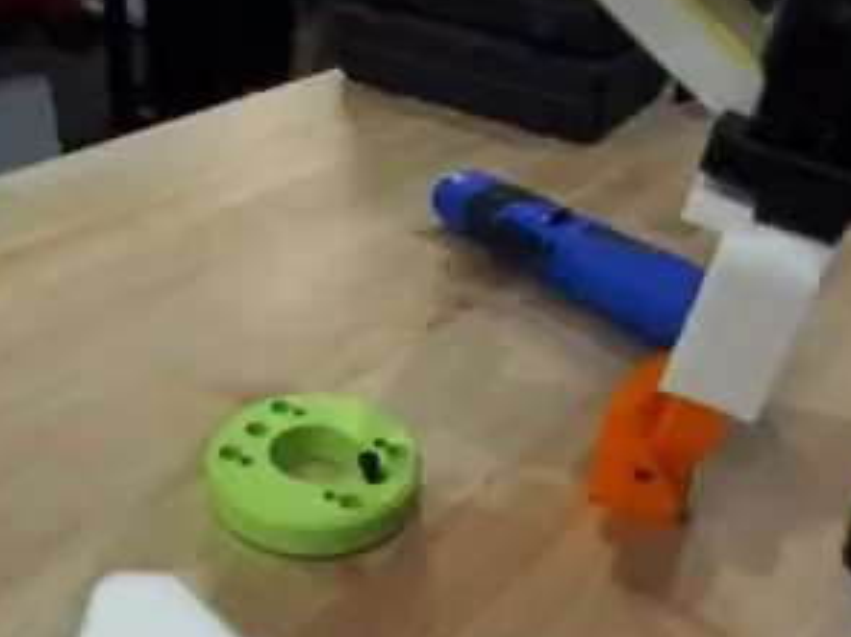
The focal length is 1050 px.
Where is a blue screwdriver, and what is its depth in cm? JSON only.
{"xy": [581, 255], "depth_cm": 56.5}
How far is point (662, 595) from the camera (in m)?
0.413
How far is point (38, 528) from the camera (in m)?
0.419
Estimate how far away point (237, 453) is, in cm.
43.6
